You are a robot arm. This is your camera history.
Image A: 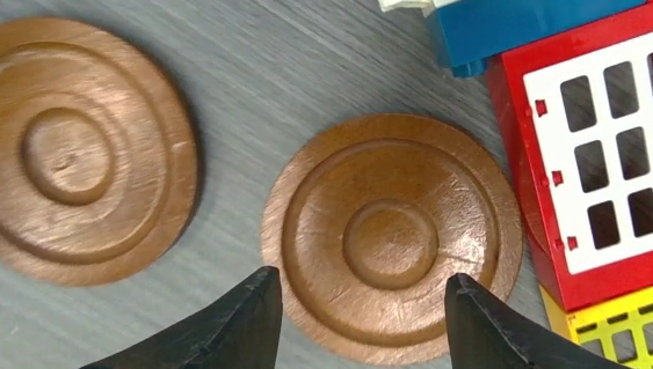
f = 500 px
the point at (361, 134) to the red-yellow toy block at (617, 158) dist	9 centimetres
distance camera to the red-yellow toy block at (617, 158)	16 centimetres
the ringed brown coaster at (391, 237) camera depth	21 centimetres
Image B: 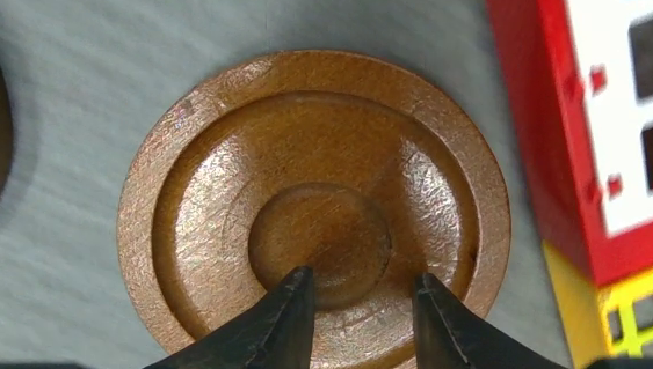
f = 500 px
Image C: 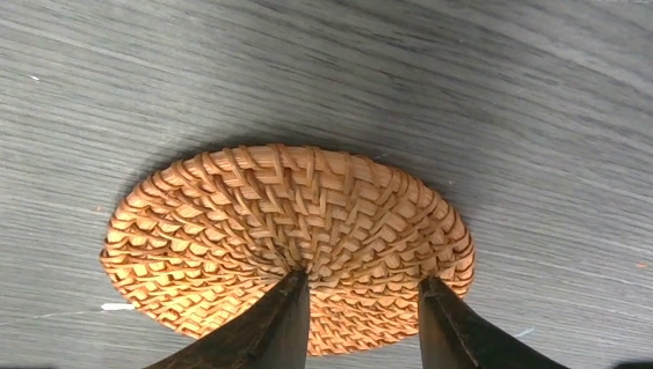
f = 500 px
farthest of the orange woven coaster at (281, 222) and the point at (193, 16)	the orange woven coaster at (281, 222)
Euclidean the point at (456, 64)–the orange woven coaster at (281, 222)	6 centimetres
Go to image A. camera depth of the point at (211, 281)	23 centimetres
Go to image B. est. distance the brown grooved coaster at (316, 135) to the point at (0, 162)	8 centimetres
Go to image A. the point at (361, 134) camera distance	20 centimetres
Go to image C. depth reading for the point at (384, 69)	10 centimetres
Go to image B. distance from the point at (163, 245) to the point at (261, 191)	3 centimetres
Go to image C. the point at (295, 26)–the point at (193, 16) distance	2 centimetres
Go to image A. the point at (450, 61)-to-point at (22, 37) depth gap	5 centimetres
